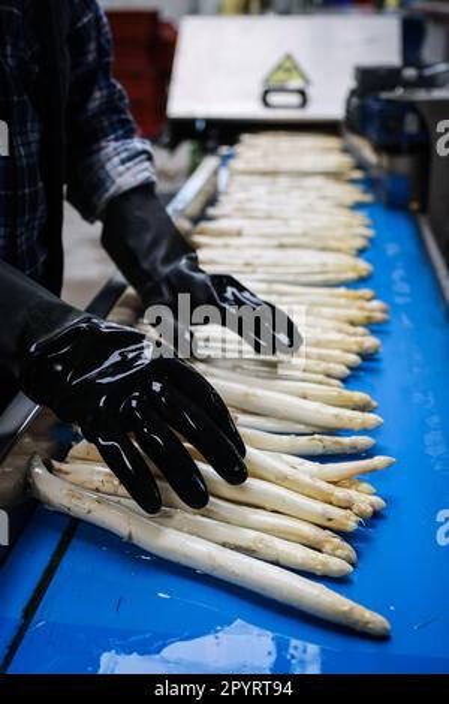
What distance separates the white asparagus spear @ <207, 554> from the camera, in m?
0.755 m.
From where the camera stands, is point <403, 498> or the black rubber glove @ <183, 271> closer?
Point <403, 498> is closest.
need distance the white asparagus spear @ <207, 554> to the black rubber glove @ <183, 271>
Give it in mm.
Roughly 341 mm.
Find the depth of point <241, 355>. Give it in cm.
Maybe 98.1 cm.
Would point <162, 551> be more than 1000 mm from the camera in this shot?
no
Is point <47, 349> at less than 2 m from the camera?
yes
